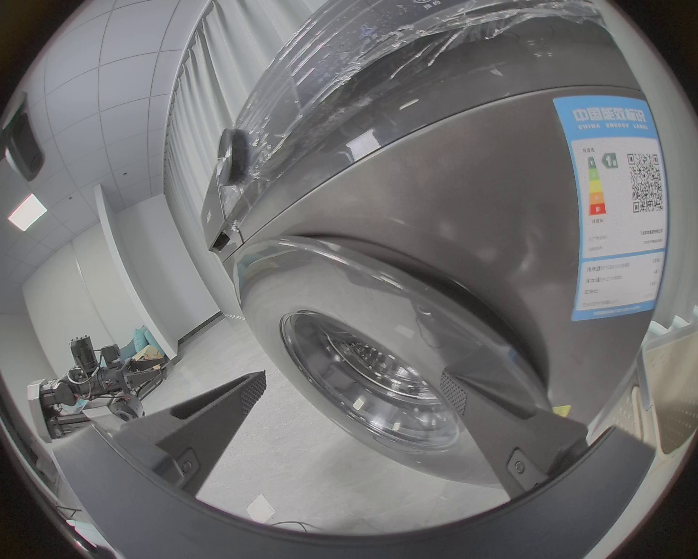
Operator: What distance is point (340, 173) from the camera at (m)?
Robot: Roughly 0.107 m
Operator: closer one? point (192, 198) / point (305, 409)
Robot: Point (305, 409)
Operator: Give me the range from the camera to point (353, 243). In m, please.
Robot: Roughly 0.134 m
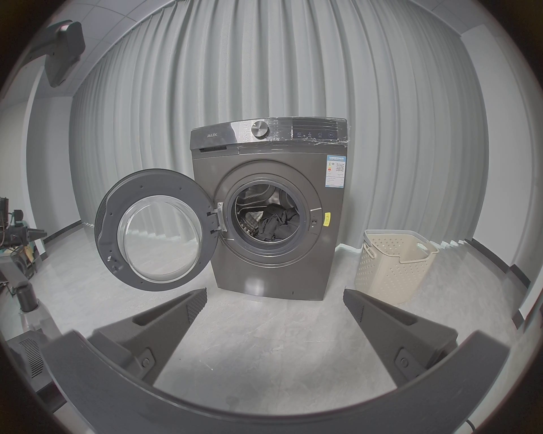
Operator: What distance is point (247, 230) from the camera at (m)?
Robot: Roughly 0.876 m
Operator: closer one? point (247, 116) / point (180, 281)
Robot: Point (180, 281)
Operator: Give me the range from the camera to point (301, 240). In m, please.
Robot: Roughly 0.581 m
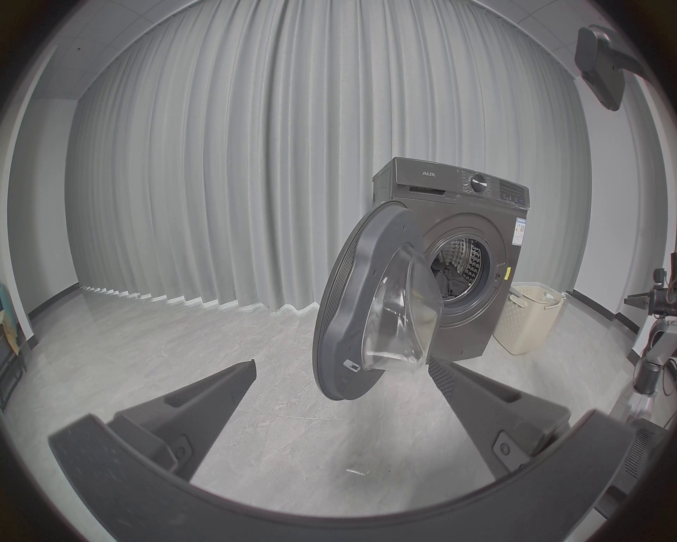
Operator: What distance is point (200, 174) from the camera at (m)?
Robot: Roughly 0.894 m
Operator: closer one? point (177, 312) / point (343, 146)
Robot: Point (343, 146)
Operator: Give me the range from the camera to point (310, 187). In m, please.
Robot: Roughly 0.990 m
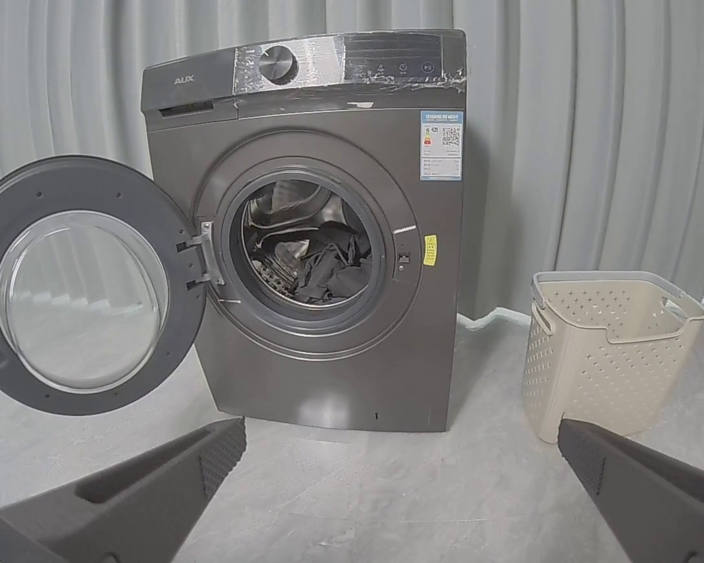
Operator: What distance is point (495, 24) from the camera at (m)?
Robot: Roughly 0.765 m
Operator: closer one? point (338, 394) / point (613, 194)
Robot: Point (338, 394)
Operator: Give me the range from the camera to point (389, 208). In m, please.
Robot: Roughly 0.550 m
